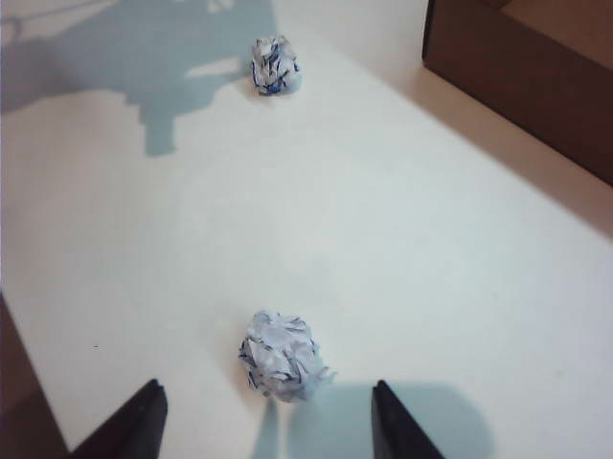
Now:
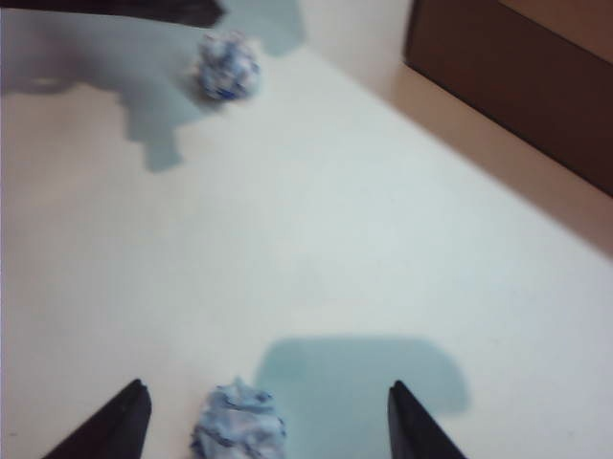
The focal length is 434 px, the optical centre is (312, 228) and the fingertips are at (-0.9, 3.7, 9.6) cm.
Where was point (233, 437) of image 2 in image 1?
[273, 345]
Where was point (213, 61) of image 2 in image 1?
[261, 60]
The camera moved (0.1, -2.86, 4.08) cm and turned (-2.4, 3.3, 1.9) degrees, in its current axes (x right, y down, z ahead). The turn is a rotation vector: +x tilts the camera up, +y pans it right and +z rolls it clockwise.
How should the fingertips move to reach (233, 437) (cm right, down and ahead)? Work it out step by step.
Match in image 1: (273, 345)
Lens distortion: small
With the camera's turn undone = (273, 345) rotated by (2.4, -3.3, -1.9) degrees = (252, 328)
Parallax in y = 328 - 437 = -109 px
Pixels from centre = 328 - 228 = 100 px
Depth = (focal length · move down - pixels from centre · move ahead) / parallax = (434 · (-2.86) - 100 · 4.08) / (-109) = (-1241.24 - 408) / (-109) = -1649.24 / (-109) = 15.1 cm
Right of the camera = (x - centre x) · depth / focal length = (233 - 312) · 15.1 / 434 = -2.7 cm
Down from the camera = (y - centre y) · depth / focal length = (437 - 228) · 15.1 / 434 = 7.3 cm
From the fingertips = (right, down, depth) - fingertips = (-2.7, 7.3, 15.1) - (-0.9, 3.7, 9.6) = (-1.8, 3.6, 5.5) cm
Between the fingers? no
